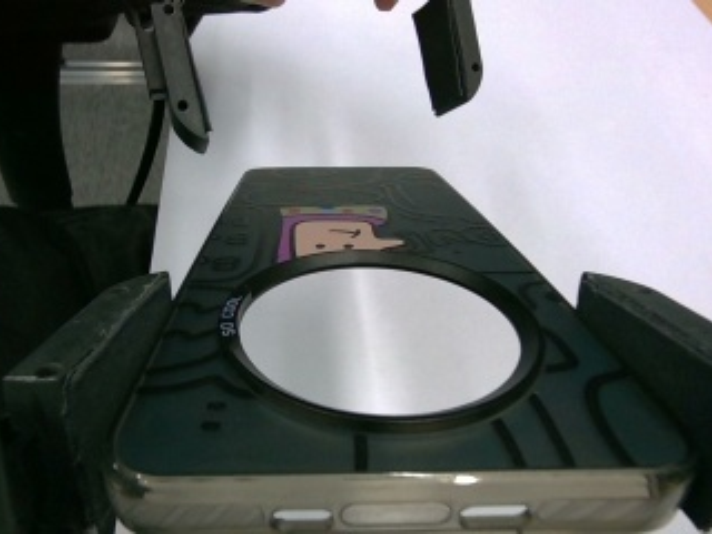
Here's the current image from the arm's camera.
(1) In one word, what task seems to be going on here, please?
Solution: Grasping
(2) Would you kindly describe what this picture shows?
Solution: A phone in a dark patterned case with a round mirror on its back sits between two black gripper jaws above a white surface, with another pair of dark jaws further away.
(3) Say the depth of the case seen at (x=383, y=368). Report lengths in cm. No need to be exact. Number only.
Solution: 25
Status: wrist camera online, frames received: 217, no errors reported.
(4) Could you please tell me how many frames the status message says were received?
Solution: The status message says 217 frames were received.
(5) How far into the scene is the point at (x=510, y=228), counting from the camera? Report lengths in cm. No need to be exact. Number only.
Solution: 31
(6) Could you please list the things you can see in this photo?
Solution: I can see a phone in a dark case with a round mirror and a cartoon face, black gripper jaws, a white surface and part of someone's fingers.
